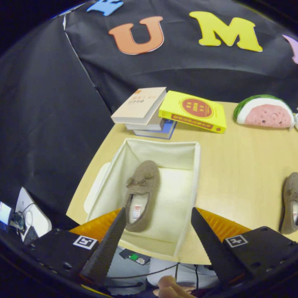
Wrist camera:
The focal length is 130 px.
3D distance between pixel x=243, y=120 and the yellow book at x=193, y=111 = 0.225 m.
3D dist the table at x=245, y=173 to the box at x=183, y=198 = 0.226 m.
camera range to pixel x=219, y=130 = 0.471 m.
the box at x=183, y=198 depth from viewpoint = 0.352 m.
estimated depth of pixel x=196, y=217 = 0.122 m.
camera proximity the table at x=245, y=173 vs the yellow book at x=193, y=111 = The table.
